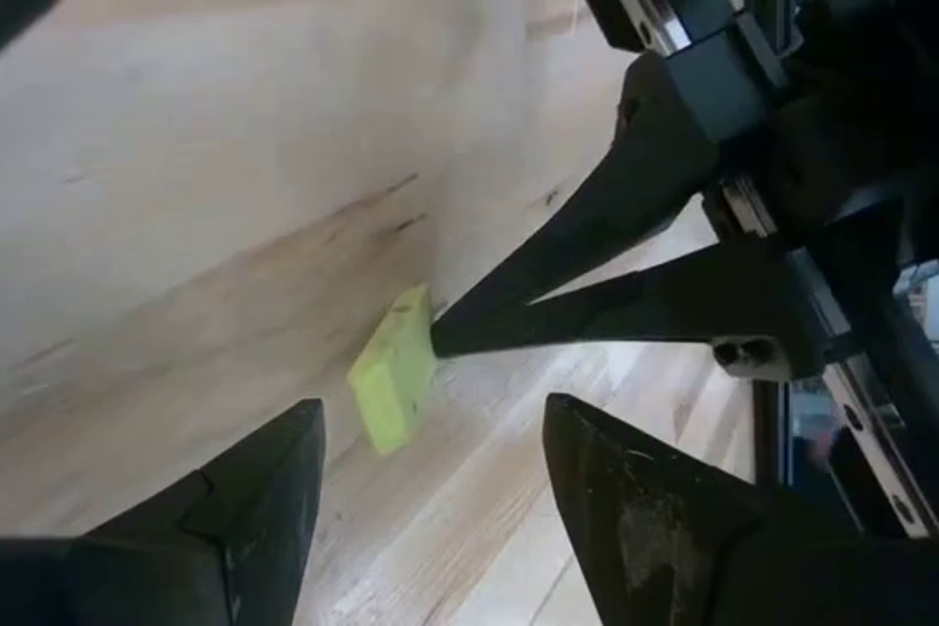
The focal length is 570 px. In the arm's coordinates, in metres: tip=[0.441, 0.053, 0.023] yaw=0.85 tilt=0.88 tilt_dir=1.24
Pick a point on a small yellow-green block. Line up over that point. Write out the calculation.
Small yellow-green block: pixel (390, 369)
Where the gripper would land: (359, 401)
Error right in the image: about 0.006 m
Error up in the image: about 0.007 m
Image right, in the arm's axes = (cos(yaw), sin(yaw)) = (cos(0.85), sin(0.85)) = (0.660, 0.751)
Image up, in the arm's axes = (-sin(yaw), cos(yaw)) = (-0.751, 0.660)
Move = error right * image right + error up * image up = 0.006 * (0.660, 0.751) + 0.007 * (-0.751, 0.660) = (-0.001, 0.009) m
Target = tip + move = (0.441, 0.053) + (-0.001, 0.009) = (0.440, 0.062) m
Distance to move = sqrt((-0.001)^2 + 0.009^2) = 0.009 m
Already lined up (within 0.02 m)? 0.009 < 0.02, so yes
